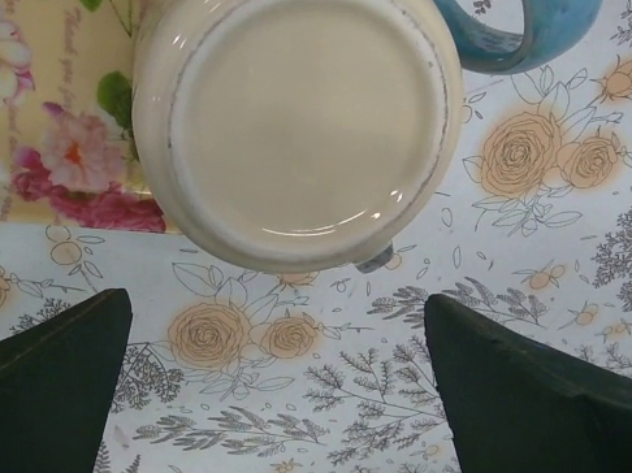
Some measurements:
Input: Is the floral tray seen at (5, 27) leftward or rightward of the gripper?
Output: left
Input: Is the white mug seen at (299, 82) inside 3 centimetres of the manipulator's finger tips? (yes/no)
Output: no
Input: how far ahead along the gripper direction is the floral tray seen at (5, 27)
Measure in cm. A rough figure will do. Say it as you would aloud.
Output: nine centimetres
